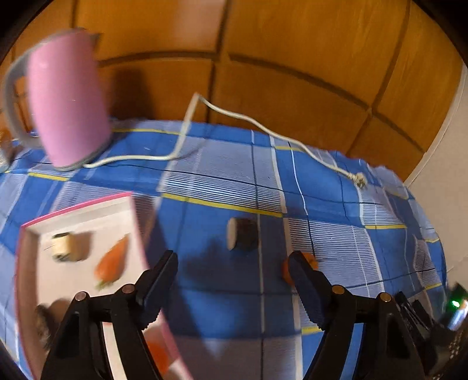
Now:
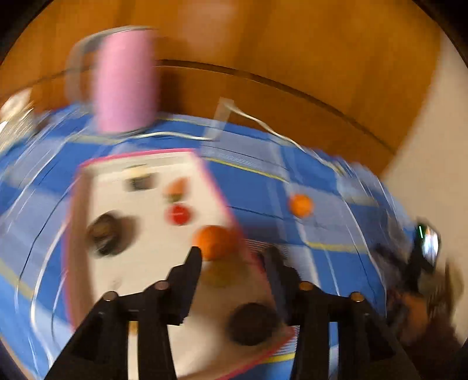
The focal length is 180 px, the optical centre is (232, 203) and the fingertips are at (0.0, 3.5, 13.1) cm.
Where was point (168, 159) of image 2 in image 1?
[104, 210]
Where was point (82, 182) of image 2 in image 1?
[23, 249]
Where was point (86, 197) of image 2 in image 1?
[30, 267]
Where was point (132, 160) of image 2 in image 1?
[63, 218]
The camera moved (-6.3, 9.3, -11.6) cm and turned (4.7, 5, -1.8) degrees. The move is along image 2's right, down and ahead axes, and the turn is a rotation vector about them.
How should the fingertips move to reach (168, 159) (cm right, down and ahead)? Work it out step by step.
In image 1: (104, 210)
Lens distortion: too large to triangulate
Depth ~ 27.6 cm
Right of the camera ~ -10.4 cm
Down from the camera ~ -7.2 cm
From the fingertips = (right, down, depth) - fingertips = (-10.4, -7.2, 27.6) - (0.0, 3.5, 13.1) = (-10.4, -10.7, 14.5) cm
Would closing now pinch that exact spot? no
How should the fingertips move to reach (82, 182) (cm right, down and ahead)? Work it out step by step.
In image 1: (23, 249)
Lens distortion: too large to triangulate
Depth ~ 18.6 cm
Right of the camera ~ -21.0 cm
Down from the camera ~ -3.0 cm
From the fingertips = (right, down, depth) - fingertips = (-21.0, -3.0, 18.6) - (0.0, 3.5, 13.1) = (-21.0, -6.5, 5.5) cm
Would closing now pinch that exact spot? no
